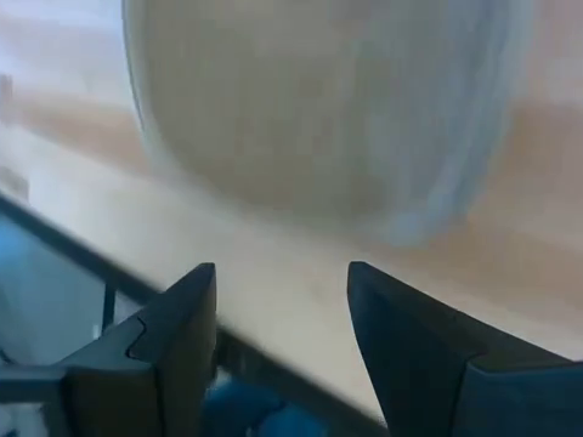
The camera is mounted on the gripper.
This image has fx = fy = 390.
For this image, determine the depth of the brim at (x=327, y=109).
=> 16.6 centimetres.
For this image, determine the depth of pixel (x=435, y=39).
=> 14.4 centimetres.
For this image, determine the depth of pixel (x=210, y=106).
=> 19.3 centimetres.
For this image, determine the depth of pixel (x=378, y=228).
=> 16.4 centimetres.
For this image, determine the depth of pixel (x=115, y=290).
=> 25.3 centimetres.
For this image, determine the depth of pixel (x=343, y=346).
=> 18.0 centimetres.
